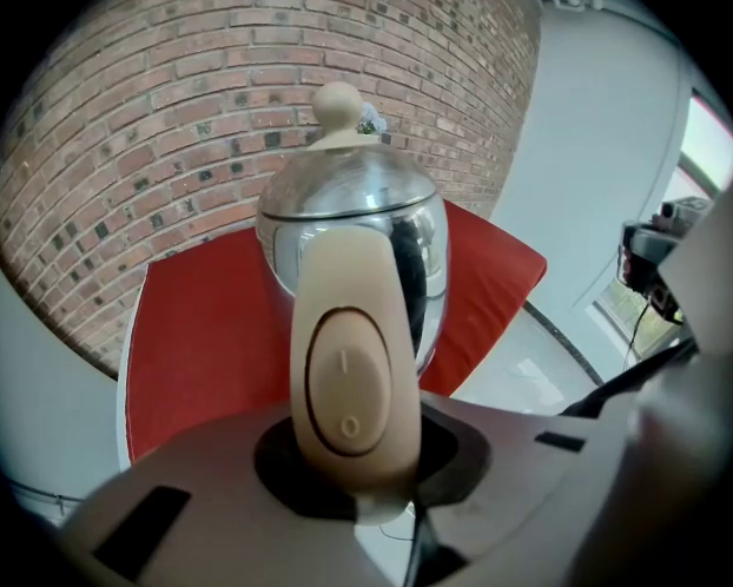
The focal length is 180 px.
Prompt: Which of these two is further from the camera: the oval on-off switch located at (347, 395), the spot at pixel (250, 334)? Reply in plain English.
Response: Of the pair the oval on-off switch located at (347, 395) and the spot at pixel (250, 334), the one farther out is the spot at pixel (250, 334).

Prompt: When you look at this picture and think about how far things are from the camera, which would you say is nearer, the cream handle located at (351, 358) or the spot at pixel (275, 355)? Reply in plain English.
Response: Comparing the cream handle located at (351, 358) and the spot at pixel (275, 355), the smaller distance from the camera belongs to the cream handle located at (351, 358).

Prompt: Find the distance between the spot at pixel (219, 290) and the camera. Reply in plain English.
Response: In camera coordinates, the spot at pixel (219, 290) has a depth of 287 millimetres.

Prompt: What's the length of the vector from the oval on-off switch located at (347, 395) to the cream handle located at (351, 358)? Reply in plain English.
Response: The distance from the oval on-off switch located at (347, 395) to the cream handle located at (351, 358) is 13 millimetres.

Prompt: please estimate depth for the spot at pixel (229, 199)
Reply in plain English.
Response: The distance from the camera to the spot at pixel (229, 199) is 383 millimetres.

